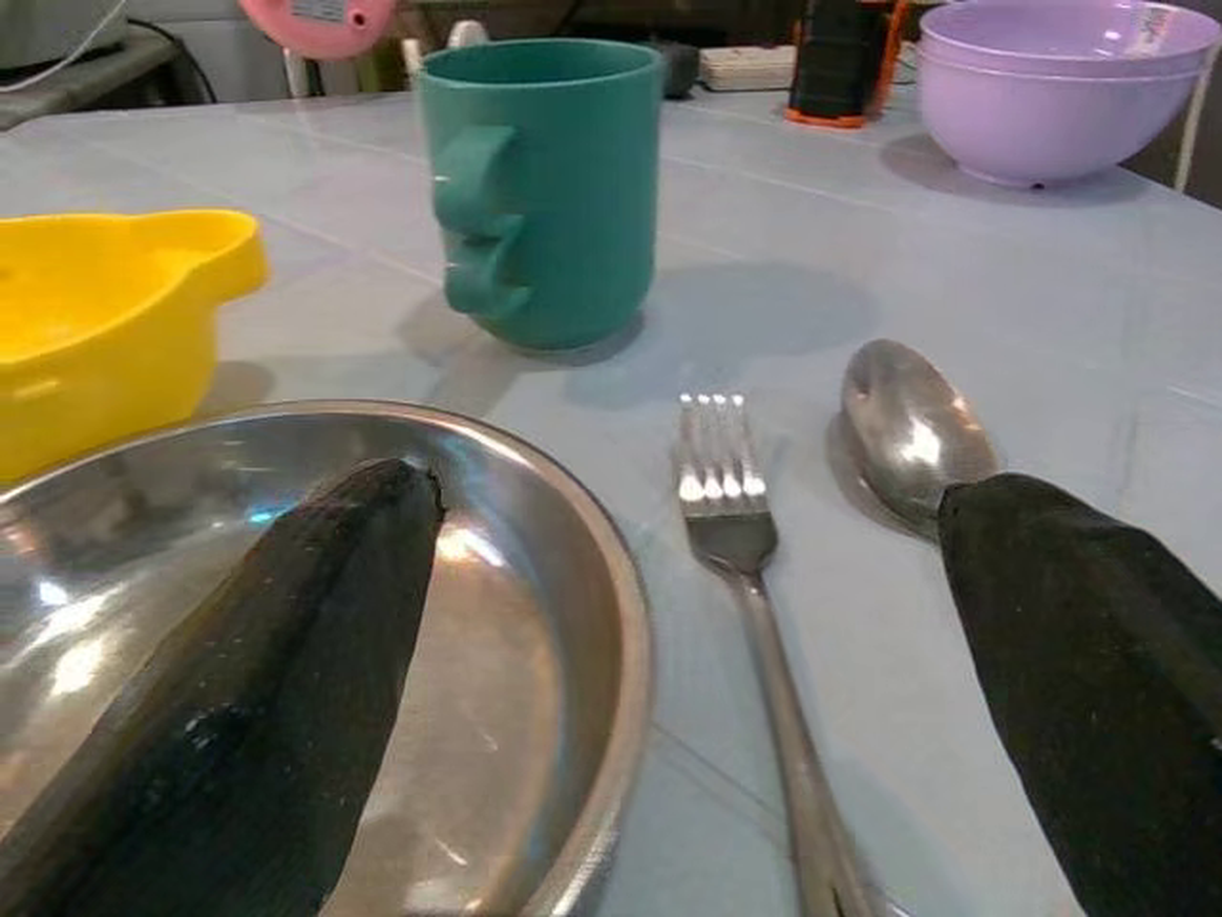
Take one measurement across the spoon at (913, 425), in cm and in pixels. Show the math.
Real span ≈ 3.8 cm
Endpoints: (862, 477), (951, 388)
Span in pixels = sqrt((951 - 862)^2 + (477 - 388)^2) = 126 px
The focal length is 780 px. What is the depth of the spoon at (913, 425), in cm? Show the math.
Distance = focal length * real span / span in pixels = 780 * 3.8 / 126 = 23.5 cm
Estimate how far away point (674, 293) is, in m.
0.325
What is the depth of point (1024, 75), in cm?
38.2
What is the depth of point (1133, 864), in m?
0.064
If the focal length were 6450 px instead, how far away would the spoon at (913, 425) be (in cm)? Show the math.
Distance = focal length * real span / span in pixels = 6450 * 3.8 / 126 = 194.5 cm
